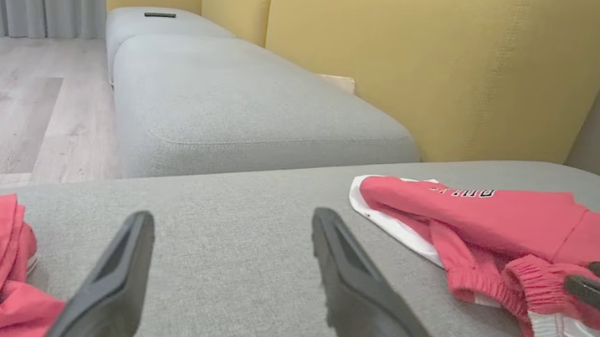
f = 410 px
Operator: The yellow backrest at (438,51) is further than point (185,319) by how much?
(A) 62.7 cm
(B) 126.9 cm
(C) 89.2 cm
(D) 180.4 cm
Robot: (A)
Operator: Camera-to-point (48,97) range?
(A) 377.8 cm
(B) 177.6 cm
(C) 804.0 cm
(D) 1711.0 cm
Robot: (B)
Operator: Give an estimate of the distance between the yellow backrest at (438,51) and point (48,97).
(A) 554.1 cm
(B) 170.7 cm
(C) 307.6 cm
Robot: (B)
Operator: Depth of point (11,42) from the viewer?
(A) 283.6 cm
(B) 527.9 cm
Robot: (A)
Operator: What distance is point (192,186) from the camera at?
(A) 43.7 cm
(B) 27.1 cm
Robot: (A)
